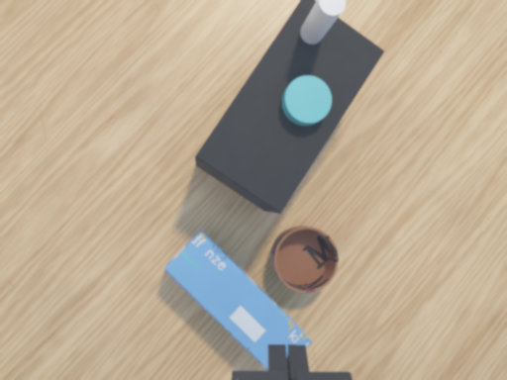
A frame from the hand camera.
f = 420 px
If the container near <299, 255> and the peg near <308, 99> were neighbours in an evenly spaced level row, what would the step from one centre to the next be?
~7.4cm
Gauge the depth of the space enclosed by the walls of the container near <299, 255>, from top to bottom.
~1.2cm
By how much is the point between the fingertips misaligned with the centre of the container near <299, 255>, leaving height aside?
~3.5cm
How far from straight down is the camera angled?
~8 deg
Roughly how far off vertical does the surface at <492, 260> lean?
~90 deg
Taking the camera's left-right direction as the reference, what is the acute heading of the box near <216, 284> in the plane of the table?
~45 deg
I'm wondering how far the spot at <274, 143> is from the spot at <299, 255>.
~7.2cm
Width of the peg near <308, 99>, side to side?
~2.0cm
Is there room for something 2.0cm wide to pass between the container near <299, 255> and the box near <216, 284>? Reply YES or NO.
NO
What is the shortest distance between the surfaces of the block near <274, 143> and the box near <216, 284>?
~2.7cm
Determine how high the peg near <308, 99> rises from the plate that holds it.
~0.7cm
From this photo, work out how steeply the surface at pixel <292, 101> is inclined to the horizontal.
~0 deg
